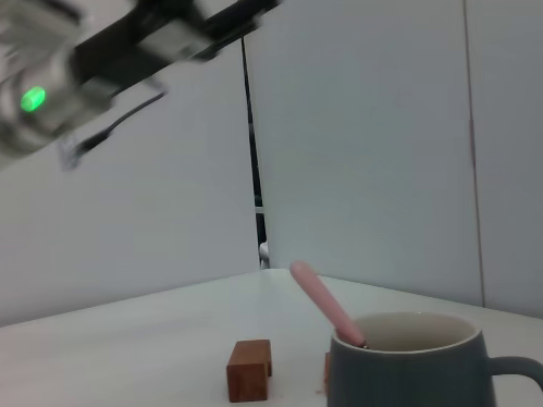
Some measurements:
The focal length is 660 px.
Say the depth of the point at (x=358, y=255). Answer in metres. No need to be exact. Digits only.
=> 0.89
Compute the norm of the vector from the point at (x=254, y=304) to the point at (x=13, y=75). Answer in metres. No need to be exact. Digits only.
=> 0.43
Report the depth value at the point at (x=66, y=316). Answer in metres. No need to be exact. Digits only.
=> 0.85
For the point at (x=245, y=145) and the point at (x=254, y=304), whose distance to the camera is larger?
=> point at (x=245, y=145)
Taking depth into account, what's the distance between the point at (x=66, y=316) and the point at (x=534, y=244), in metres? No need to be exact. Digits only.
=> 0.57
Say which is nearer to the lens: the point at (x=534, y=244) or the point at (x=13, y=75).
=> point at (x=13, y=75)
